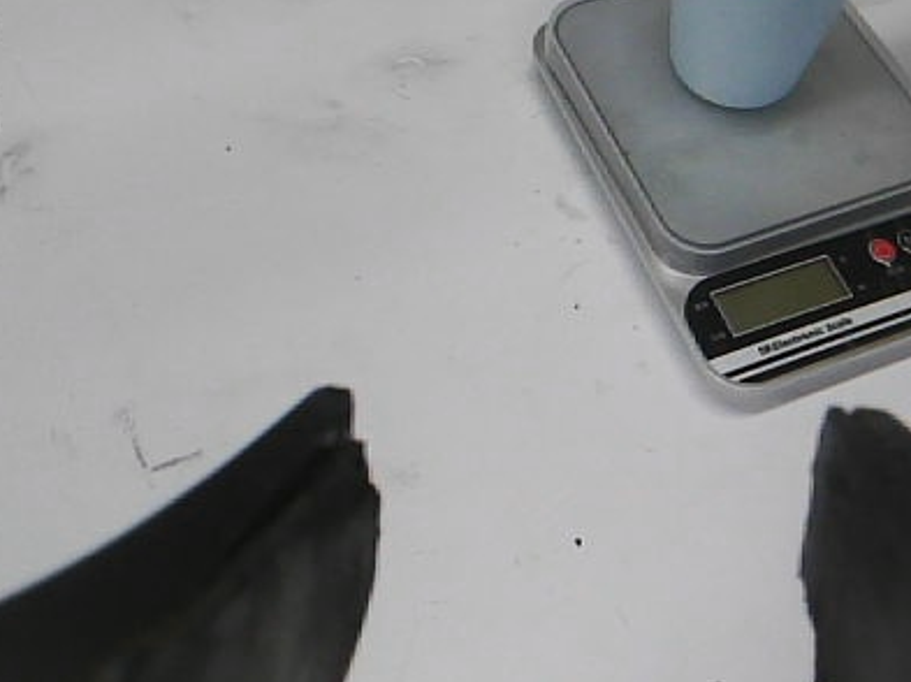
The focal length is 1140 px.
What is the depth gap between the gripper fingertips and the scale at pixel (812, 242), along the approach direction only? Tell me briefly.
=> 13.0 inches.
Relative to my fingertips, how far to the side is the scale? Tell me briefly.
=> Approximately 3.3 inches right.
